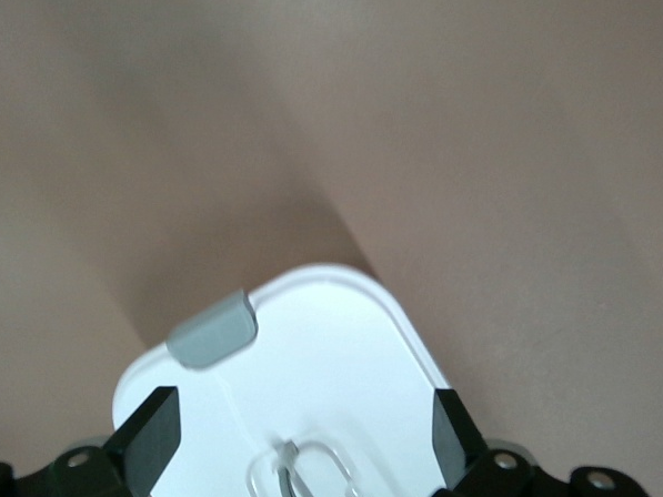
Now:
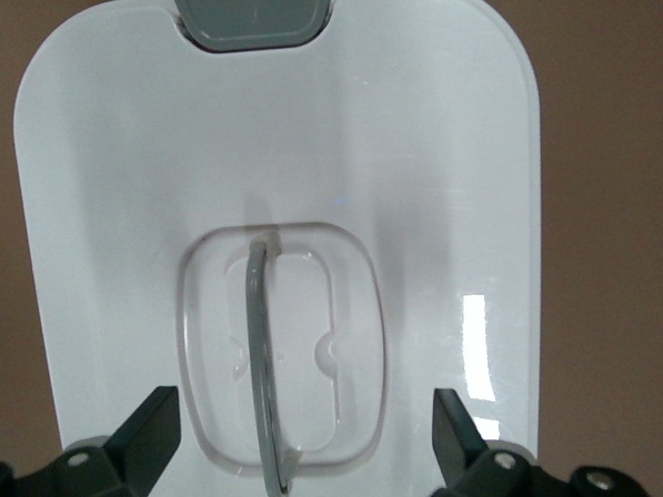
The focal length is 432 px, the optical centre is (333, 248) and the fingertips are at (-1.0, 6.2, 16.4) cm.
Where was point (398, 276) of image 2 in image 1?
[369, 436]
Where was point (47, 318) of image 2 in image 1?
out of view
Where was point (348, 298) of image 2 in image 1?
[349, 459]
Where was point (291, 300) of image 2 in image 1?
[318, 475]
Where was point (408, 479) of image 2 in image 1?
out of view
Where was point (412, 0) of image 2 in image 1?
[299, 298]
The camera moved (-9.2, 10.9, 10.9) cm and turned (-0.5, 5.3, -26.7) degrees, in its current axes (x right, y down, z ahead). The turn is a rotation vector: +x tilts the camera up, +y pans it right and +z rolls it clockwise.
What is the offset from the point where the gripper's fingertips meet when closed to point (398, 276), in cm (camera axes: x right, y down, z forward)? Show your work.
Match in image 1: (369, 436)
Lens distortion: small
Corrected for the turn = (369, 436) rotated by (0.5, -5.3, 26.7) degrees = (243, 420)
Parallax in x = 243 - 398 = -155 px
Pixels from centre = 243 - 333 = -90 px
Depth = (focal length * move right - pixels from centre * move ahead) / parallax = (432 * (-9.2) - (-90) * 10.9) / (-155) = (-3974.4 - (-981)) / (-155) = -2993.4 / (-155) = 19.3 cm
Right of the camera = (x - centre x) * depth / focal length = (398 - 333) * 19.3 / 432 = 2.9 cm
Down from the camera = (y - centre y) * depth / focal length = (276 - 248) * 19.3 / 432 = 1.3 cm
From the fingertips = (right, down, depth) - fingertips = (2.9, 1.3, 19.3) - (-1.0, 6.2, 16.4) = (3.9, -4.9, 2.9) cm
Between the fingers? no
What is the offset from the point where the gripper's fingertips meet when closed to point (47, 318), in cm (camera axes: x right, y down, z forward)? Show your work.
Match in image 1: out of view, so can't triangulate
Depth by eye: about 20.6 cm
Right of the camera: about -13.8 cm
Down from the camera: about 3.4 cm
From the fingertips = (right, down, depth) - fingertips = (-13.8, 3.4, 20.6) - (-1.0, 6.2, 16.4) = (-12.8, -2.8, 4.2) cm
Between the fingers? no
